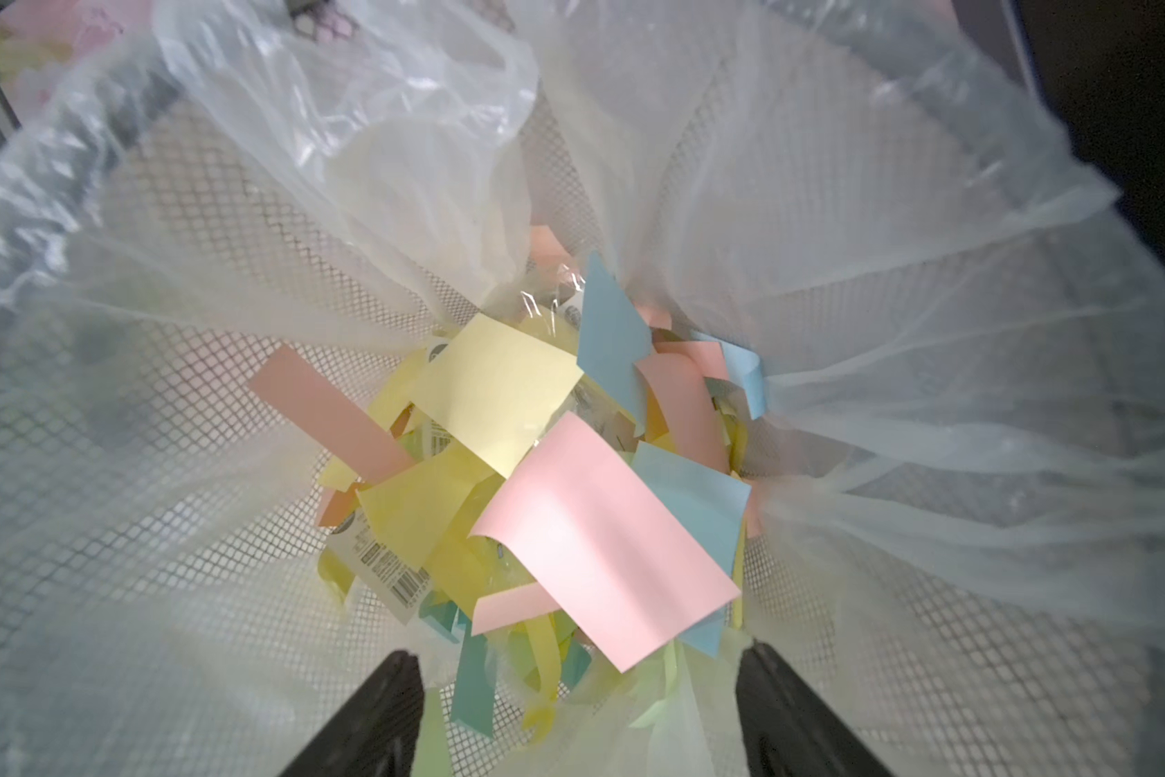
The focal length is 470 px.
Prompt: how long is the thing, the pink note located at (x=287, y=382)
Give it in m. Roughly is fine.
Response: 0.06 m.

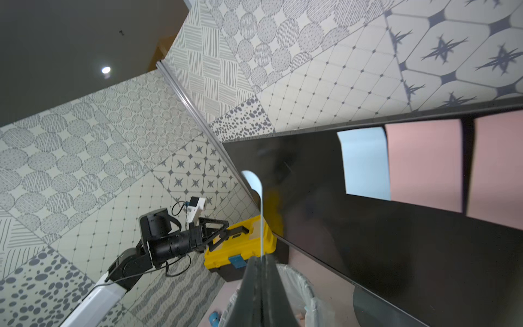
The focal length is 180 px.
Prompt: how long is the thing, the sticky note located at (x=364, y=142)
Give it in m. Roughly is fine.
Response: 0.08 m.

